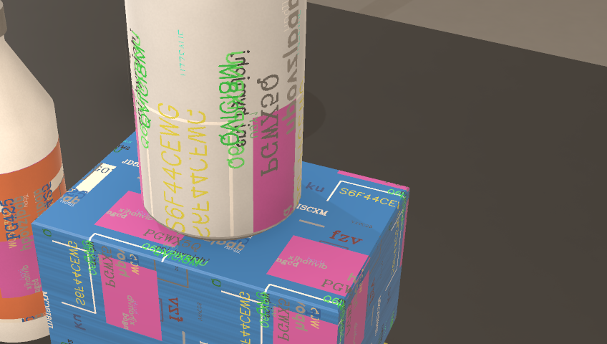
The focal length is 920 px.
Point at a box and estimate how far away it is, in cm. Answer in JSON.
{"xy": [221, 283], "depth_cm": 34.6}
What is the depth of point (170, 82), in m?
0.32
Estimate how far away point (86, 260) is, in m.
0.37
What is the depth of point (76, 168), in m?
0.68
